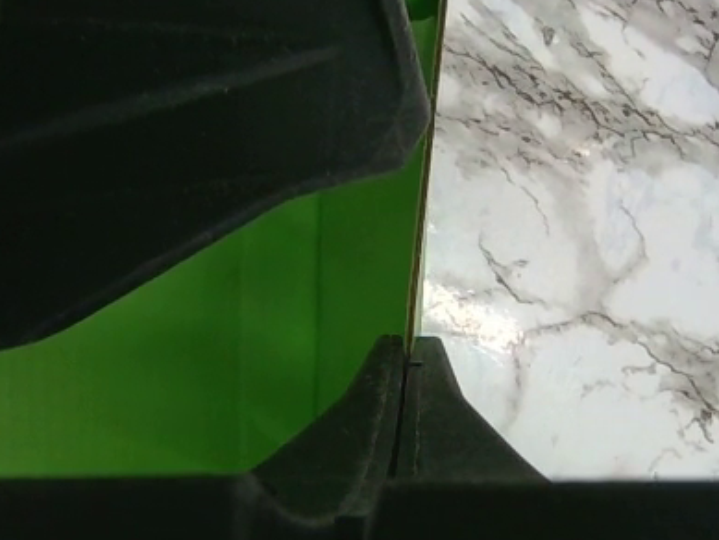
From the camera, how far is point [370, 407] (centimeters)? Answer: Along the camera's viewing axis, point [370, 407] is 10.4 cm out.
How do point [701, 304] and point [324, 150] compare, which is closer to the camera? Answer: Of the two, point [701, 304] and point [324, 150], the one nearest the camera is point [324, 150].
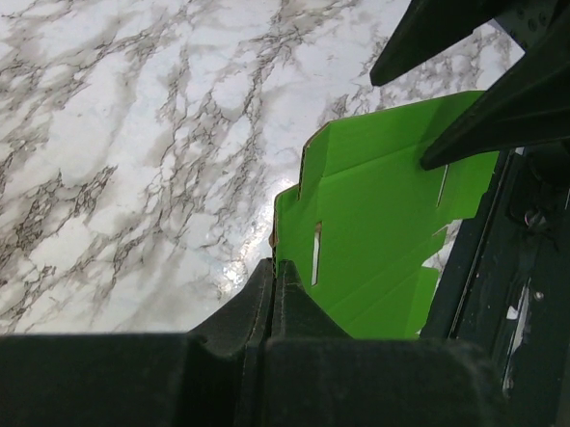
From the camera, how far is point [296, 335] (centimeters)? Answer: Along the camera's viewing axis, point [296, 335] is 7.6 cm out.
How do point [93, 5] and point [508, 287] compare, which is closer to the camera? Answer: Of the two, point [93, 5] and point [508, 287], the one nearest the camera is point [508, 287].
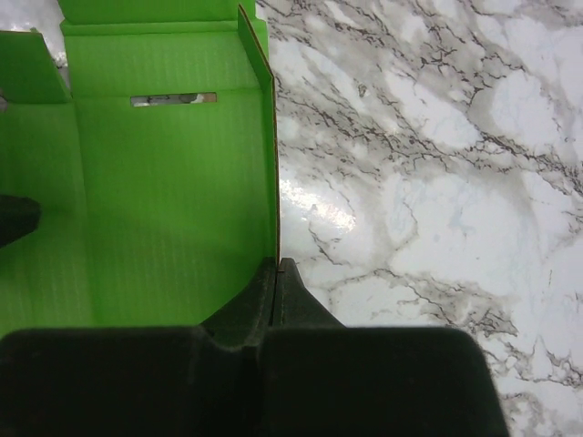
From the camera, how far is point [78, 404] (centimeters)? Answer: Along the camera's viewing axis, point [78, 404] is 3.1 cm out.
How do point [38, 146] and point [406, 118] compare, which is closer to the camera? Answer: Of the two, point [38, 146] and point [406, 118], the one nearest the camera is point [38, 146].
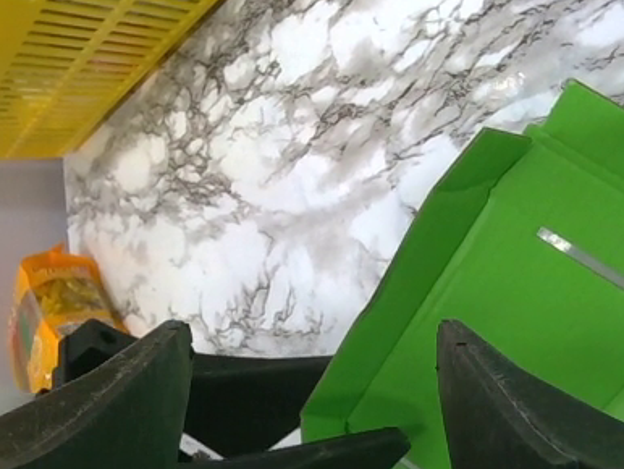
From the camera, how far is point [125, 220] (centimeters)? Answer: Along the camera's viewing axis, point [125, 220] is 58.6 cm out.
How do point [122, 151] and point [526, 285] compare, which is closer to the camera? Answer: Of the two, point [122, 151] and point [526, 285], the one nearest the camera is point [526, 285].
